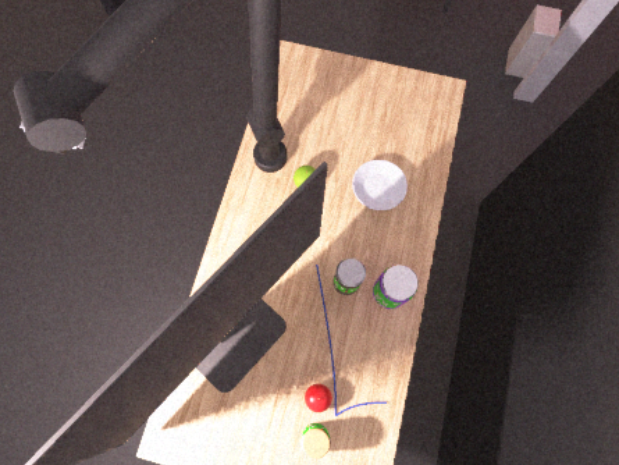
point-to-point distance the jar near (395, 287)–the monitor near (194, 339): 0.44 m.
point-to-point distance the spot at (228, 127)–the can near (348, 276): 1.33 m.
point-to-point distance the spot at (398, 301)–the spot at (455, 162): 1.25 m.
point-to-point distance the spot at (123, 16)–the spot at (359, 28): 1.92 m.
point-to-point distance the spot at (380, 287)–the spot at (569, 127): 0.79 m.
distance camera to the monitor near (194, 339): 0.75 m.
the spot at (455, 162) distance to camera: 2.03 m.
